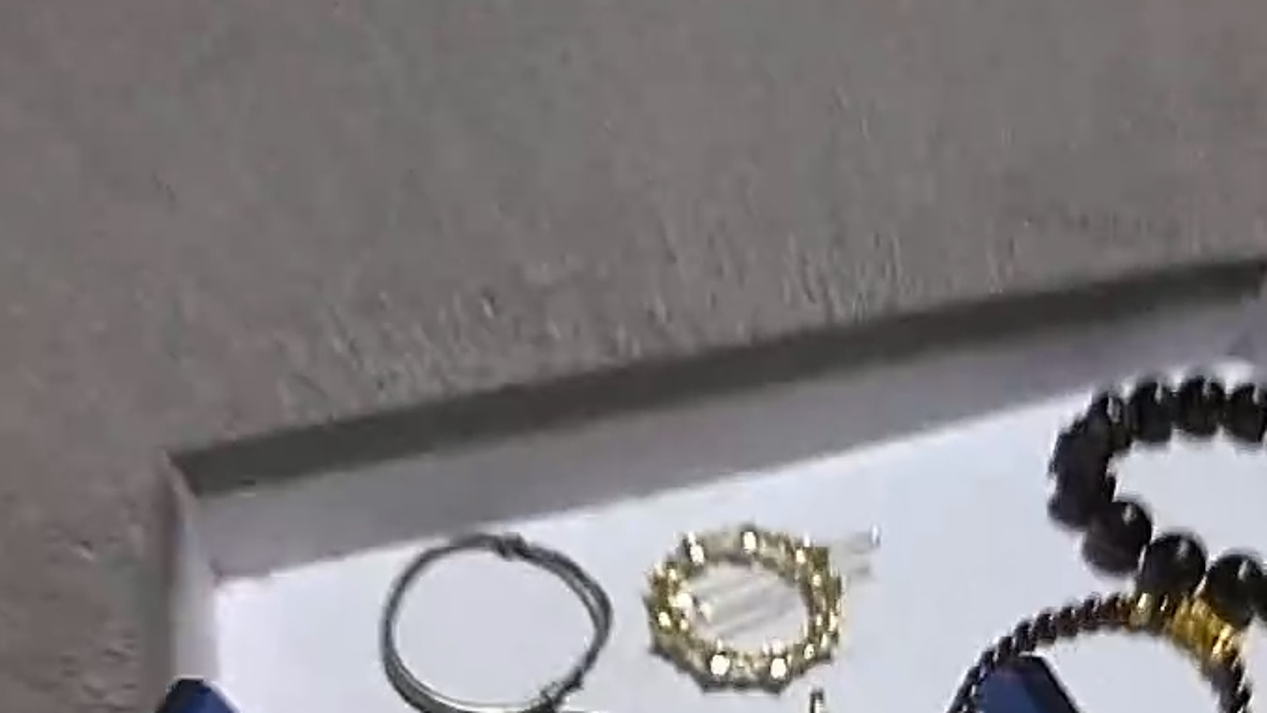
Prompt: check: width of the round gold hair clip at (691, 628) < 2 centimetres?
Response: No.

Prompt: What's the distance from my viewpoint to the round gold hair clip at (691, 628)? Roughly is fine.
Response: 23 centimetres.

